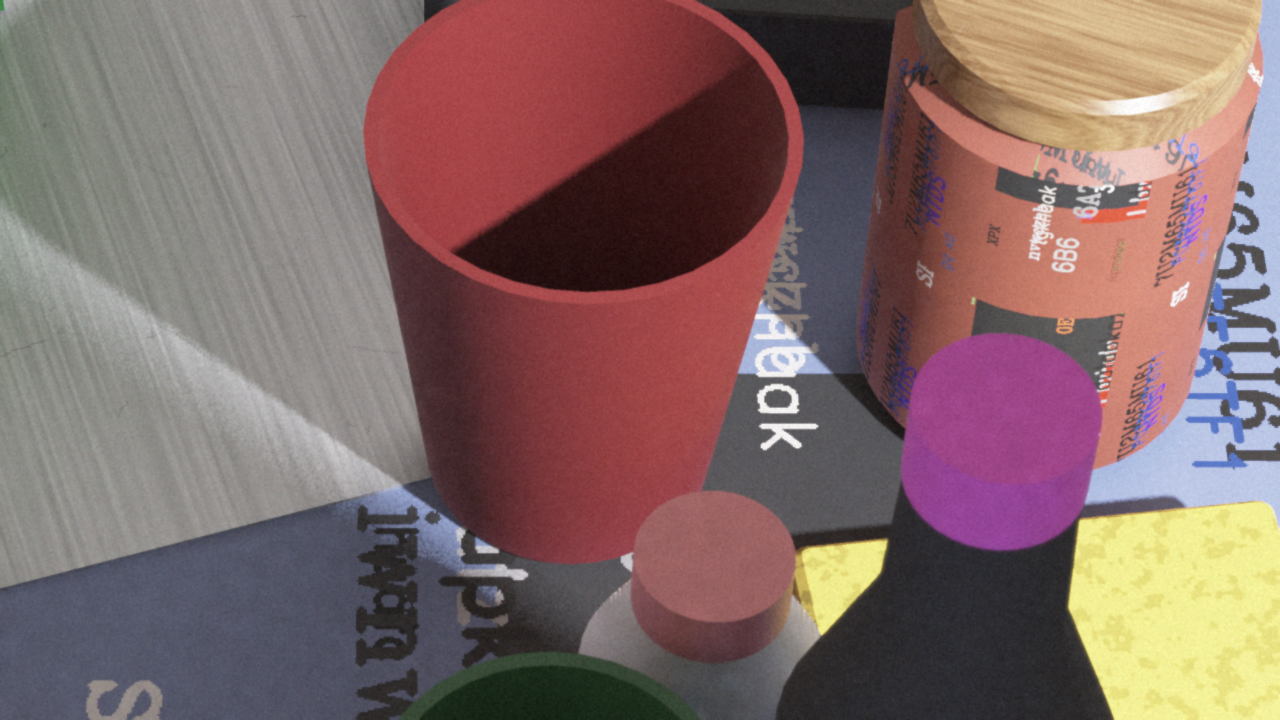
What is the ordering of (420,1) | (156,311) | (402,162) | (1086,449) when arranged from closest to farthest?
1. (1086,449)
2. (402,162)
3. (156,311)
4. (420,1)

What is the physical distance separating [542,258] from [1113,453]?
0.133 metres

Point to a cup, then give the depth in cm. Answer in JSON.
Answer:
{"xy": [578, 203], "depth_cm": 93.4}

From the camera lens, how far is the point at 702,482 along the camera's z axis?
937 mm

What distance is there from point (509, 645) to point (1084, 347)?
0.138 metres

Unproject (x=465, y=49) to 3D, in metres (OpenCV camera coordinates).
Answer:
(-0.036, -0.065, 0.894)

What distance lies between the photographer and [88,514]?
93.1 centimetres

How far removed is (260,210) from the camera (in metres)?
0.988

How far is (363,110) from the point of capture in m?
1.009

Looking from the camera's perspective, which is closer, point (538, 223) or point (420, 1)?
point (538, 223)

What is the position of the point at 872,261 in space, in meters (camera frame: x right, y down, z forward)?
(0.051, -0.022, 0.935)

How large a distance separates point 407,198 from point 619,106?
0.052m

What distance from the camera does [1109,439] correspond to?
0.938 m

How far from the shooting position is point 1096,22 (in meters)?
0.869

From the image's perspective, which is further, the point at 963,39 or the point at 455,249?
the point at 455,249

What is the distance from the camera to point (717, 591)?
0.783 meters

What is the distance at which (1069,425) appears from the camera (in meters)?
0.665

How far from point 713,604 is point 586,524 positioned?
0.444 ft
